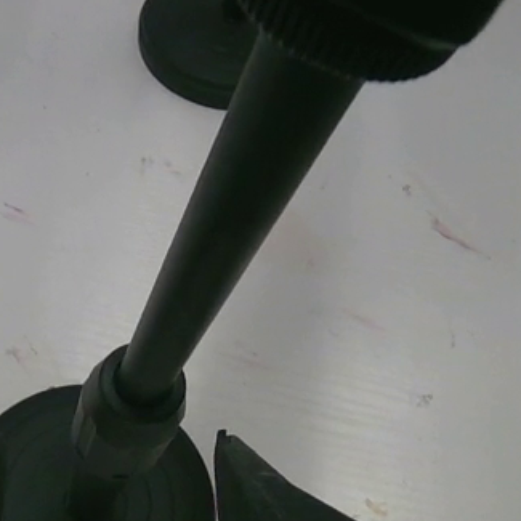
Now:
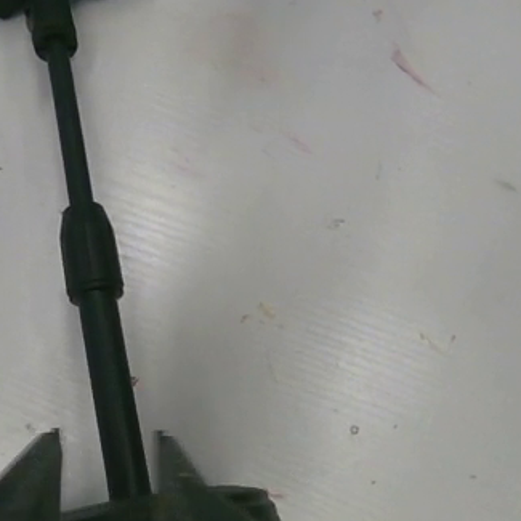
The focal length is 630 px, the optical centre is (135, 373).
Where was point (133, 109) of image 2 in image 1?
hidden
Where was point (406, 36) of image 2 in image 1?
[439, 205]
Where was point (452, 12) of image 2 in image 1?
[476, 178]
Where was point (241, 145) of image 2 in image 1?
[305, 330]
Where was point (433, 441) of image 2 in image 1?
out of view
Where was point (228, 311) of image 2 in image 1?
hidden
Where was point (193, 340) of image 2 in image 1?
out of view
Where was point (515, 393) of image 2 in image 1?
out of view
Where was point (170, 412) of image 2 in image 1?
out of view
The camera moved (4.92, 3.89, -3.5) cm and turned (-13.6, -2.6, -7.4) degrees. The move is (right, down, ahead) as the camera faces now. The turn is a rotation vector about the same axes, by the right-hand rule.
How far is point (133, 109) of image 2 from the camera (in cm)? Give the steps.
Match in image 1: hidden, so can't triangulate
Estimated depth ≈ 33.2 cm
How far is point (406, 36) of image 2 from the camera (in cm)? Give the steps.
Match in image 1: (439, 205)
Lens distortion: small
Corrected for the turn = (439, 205) rotated by (13.6, 2.6, 7.4) degrees = (537, 74)
Parallax in x = 537 - 406 = 131 px
Pixels from centre = 537 - 135 = 402 px
Depth = (focal length * move right - pixels from centre * move ahead) / parallax = (630 * 4.92 - 402 * (-3.5)) / 131 = (3099.6 - (-1407)) / 131 = 4506.6 / 131 = 34.4 cm
